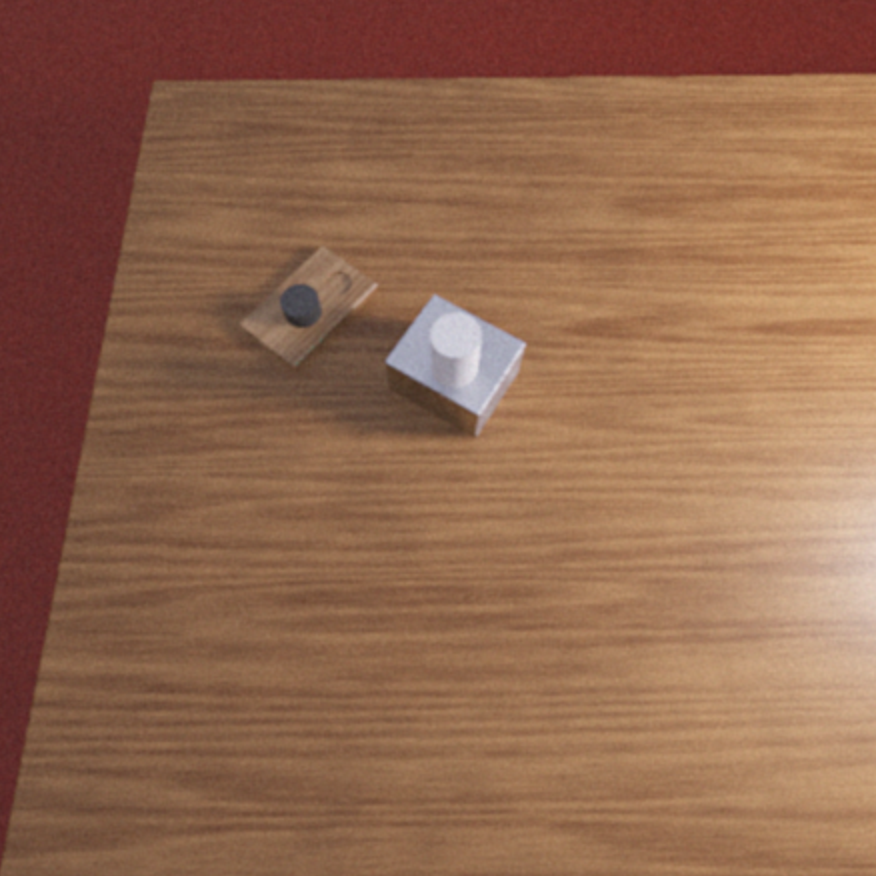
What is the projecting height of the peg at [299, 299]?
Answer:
23 mm.
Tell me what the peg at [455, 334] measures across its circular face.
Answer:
42 mm.
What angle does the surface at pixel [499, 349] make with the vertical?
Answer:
90 deg.
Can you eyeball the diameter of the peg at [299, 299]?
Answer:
38 mm.
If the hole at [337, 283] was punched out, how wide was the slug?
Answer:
29 mm.
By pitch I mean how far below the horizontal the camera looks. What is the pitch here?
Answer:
69 deg.
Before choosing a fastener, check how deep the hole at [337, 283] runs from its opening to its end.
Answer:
4 mm.
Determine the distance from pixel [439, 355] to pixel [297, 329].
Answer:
192 mm.
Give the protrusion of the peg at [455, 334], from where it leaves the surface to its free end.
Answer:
59 mm.
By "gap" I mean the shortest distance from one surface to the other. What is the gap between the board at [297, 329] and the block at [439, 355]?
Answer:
73 mm.
